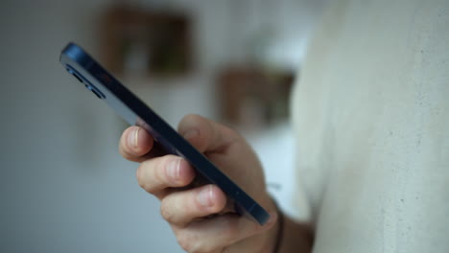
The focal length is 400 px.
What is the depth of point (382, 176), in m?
0.27
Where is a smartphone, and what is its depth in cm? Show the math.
Pixel: (153, 126)
Opposite edges: (63, 49), (267, 219)
Size in pixels = √((267 − 63)² + (219 − 49)²) = 266 px
Real size ≈ 14.3 cm
Depth = focal length × real size ÷ size in pixels = 400 × 14.3 ÷ 266 = 21.5 cm
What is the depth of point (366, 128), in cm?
29.4
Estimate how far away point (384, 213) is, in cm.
25.9
